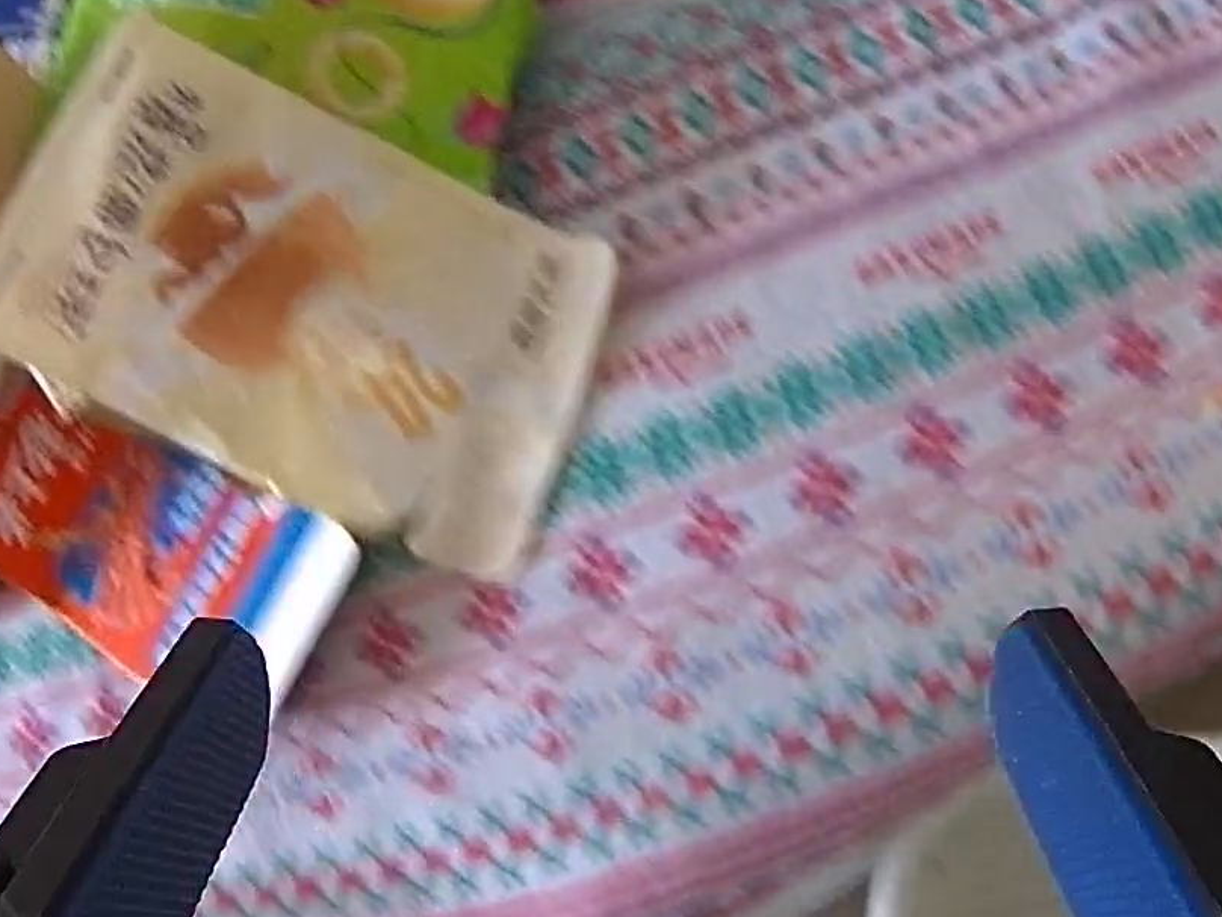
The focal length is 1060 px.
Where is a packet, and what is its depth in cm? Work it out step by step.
Position in the image: (241, 274)
Endpoints: (223, 463), (382, 142)
Span in pixels = √((382 − 223)² + (463 − 142)²) = 358 px
Real span ≈ 8.5 cm
Distance from the camera = focal length × real span / span in pixels = 1060 × 8.5 / 358 = 25.2 cm
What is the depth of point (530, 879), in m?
0.207
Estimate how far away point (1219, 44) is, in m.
0.260
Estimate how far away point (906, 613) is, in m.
0.216
